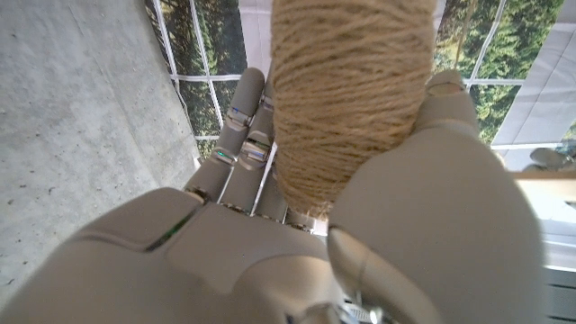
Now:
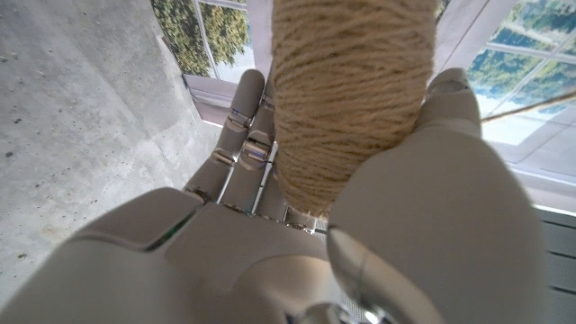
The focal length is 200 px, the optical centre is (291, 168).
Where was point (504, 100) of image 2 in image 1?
hidden
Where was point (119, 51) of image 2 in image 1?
[171, 171]
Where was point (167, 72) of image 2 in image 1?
hidden
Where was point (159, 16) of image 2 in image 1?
[200, 148]
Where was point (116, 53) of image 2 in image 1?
[170, 172]
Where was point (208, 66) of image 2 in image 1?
hidden
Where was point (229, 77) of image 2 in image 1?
hidden
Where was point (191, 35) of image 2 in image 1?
hidden
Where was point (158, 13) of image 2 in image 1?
[200, 147]
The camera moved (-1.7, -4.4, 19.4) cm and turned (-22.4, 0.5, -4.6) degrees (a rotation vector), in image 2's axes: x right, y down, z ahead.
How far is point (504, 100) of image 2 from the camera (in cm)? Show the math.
In image 1: hidden, so can't triangulate
Depth ≈ 45.1 cm
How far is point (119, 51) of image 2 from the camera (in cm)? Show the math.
In image 1: (171, 171)
Lens distortion: small, but non-square pixels can throw off triangulation
Depth ≈ 50.1 cm
